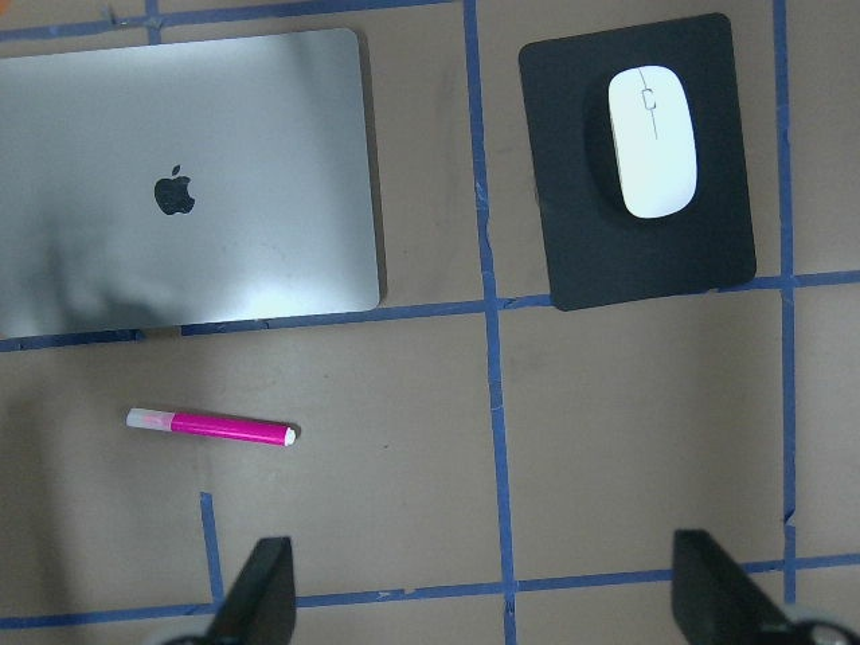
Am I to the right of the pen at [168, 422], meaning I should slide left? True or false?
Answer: true
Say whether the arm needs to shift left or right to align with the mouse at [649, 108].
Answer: right
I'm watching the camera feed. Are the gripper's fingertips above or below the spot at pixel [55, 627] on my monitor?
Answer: above
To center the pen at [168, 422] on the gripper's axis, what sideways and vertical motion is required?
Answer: 22.8 cm left and 5.5 cm down
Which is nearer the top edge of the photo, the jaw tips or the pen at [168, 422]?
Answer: the pen at [168, 422]
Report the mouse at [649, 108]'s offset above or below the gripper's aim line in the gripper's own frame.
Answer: 18.9 cm up
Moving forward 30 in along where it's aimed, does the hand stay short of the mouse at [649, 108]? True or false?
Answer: false
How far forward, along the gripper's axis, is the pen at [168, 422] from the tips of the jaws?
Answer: 34.3 cm
